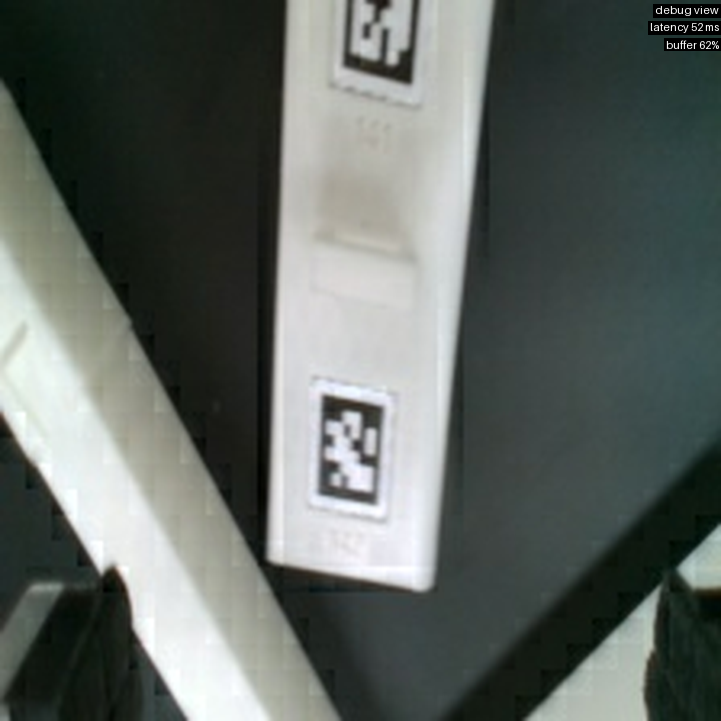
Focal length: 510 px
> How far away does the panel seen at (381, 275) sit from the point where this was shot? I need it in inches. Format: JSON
{"answer_in": 5.2}
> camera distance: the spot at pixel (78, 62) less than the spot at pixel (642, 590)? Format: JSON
{"answer": true}
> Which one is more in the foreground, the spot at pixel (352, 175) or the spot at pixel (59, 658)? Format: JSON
{"answer": "spot at pixel (59, 658)"}
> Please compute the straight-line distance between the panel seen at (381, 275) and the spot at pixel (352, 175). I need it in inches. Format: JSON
{"answer_in": 0.9}
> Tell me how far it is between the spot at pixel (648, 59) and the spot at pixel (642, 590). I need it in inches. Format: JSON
{"answer_in": 4.1}
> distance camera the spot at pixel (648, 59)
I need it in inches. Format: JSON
{"answer_in": 5.9}
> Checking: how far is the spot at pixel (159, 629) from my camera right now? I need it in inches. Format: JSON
{"answer_in": 5.9}
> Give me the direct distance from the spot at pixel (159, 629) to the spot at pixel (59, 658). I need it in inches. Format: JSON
{"answer_in": 3.6}
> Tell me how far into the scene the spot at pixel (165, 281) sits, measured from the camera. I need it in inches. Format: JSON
{"answer_in": 6.3}
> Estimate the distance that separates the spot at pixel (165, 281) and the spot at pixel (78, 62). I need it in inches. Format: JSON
{"answer_in": 1.7}
